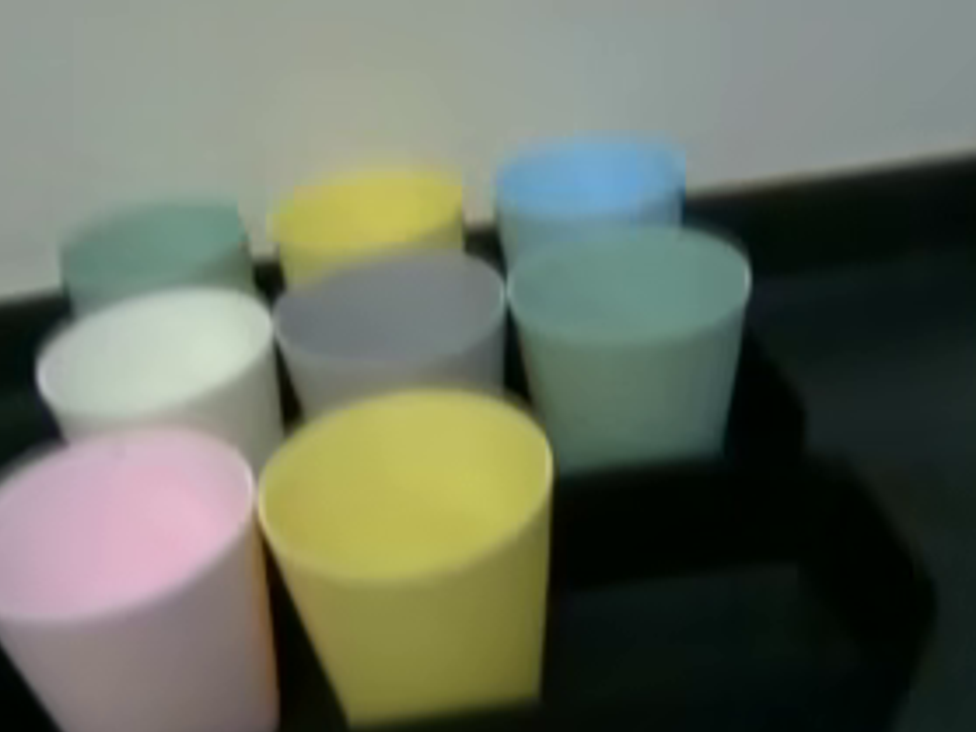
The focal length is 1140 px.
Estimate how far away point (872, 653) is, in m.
0.28
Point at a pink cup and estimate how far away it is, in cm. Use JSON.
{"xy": [106, 534], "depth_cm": 31.0}
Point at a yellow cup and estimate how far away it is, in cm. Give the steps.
Position in the image: (411, 481)
Edges: (405, 394), (405, 716)
Apparent span = 716 - 394 = 322 px
Real span: about 8.5 cm
Depth = focal length * real span / apparent span = 1140 * 8.5 / 322 = 30.1 cm
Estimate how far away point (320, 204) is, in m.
0.45
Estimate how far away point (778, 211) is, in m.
0.50
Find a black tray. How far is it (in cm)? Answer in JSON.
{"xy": [736, 586], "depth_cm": 35.8}
